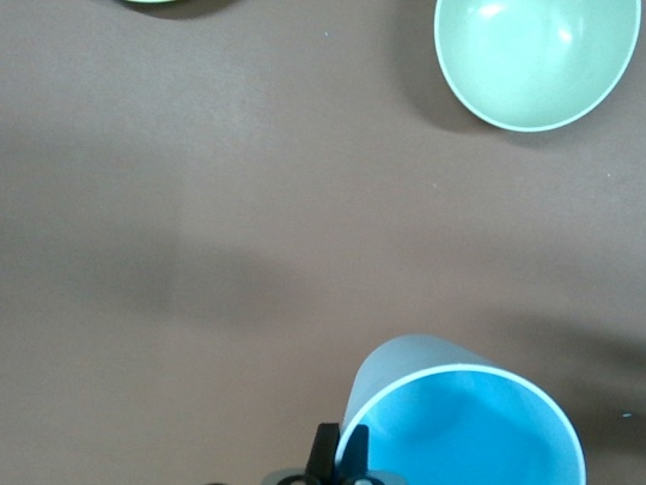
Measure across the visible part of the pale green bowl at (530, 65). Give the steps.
True size ~ 12.7 cm
Opposite edges: (440, 65), (627, 65)
Apparent size = 627 - 440 = 187 px
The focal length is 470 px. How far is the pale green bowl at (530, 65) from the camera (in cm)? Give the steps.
Distance from the camera = focal length * true size / apparent size = 470 * 12.7 / 187 = 31.9 cm
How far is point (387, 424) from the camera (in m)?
0.242
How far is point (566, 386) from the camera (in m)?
0.431
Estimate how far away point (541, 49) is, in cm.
34.4
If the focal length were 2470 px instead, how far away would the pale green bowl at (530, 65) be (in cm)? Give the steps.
Distance from the camera = focal length * true size / apparent size = 2470 * 12.7 / 187 = 167.7 cm
